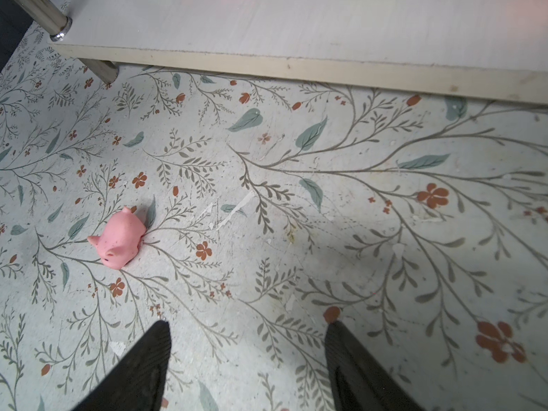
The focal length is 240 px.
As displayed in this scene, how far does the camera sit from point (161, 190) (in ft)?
0.701

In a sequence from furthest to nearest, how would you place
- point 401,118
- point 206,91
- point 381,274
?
point 206,91
point 401,118
point 381,274

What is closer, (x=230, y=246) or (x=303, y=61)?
(x=303, y=61)

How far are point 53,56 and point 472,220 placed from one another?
0.575 metres

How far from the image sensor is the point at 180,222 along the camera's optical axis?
0.652ft

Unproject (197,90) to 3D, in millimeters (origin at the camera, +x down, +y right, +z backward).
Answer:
(-114, -82, -239)

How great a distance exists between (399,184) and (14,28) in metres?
0.780

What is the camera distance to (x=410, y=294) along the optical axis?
0.148 meters

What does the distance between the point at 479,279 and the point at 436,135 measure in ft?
0.282

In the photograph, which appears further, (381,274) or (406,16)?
(381,274)

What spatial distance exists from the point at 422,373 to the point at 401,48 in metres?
0.156

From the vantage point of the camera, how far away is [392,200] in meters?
0.165

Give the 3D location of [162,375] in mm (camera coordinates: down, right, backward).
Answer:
(58, -41, -83)

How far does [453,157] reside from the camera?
0.164 meters

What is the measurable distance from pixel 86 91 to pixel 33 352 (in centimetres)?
29.2

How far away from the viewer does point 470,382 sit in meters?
0.132

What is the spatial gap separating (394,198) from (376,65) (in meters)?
0.079

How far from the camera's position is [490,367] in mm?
132

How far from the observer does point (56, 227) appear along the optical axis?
0.768 feet

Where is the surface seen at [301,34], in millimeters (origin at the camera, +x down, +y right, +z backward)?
(-94, 15, -138)

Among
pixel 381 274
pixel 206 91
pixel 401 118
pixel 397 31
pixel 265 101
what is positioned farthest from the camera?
pixel 206 91

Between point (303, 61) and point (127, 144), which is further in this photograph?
point (127, 144)

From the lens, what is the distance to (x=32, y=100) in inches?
12.79
